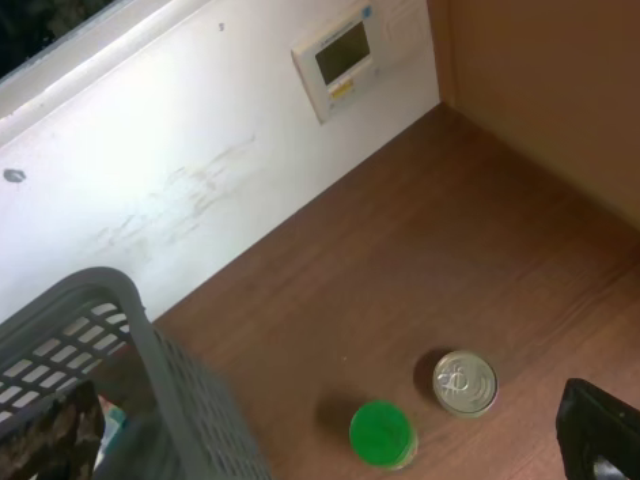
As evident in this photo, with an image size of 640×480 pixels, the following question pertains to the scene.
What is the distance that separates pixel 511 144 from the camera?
70.2cm

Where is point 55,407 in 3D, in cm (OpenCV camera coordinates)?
(-4.8, 3.0, 8.0)

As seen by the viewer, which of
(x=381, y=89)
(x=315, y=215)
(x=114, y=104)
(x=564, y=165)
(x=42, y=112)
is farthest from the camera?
(x=315, y=215)

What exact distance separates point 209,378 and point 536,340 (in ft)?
1.366

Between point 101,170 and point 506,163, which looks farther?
point 506,163

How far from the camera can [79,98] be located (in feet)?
1.519

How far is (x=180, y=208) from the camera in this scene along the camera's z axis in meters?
0.623

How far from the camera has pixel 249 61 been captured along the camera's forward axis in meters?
0.537

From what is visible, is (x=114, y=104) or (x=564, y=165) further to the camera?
(x=564, y=165)

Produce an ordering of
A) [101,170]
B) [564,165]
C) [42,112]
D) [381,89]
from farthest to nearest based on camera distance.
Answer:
[381,89]
[564,165]
[101,170]
[42,112]

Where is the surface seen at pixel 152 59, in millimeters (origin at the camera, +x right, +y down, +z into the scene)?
(-179, -194, 477)

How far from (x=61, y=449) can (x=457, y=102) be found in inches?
31.05

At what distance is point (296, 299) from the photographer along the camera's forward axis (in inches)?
26.75

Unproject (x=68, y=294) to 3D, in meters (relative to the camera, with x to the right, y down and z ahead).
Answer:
(-0.250, 0.054, 0.445)

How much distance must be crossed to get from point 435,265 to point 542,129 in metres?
0.248

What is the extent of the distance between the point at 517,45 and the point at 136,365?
63.7 centimetres

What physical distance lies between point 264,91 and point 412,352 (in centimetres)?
39.6

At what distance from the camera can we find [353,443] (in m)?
0.474

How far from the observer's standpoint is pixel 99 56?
0.448m

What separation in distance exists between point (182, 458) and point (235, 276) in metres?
0.429

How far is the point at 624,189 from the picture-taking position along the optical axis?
1.828ft

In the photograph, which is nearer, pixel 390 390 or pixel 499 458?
pixel 499 458

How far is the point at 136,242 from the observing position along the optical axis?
0.621 m
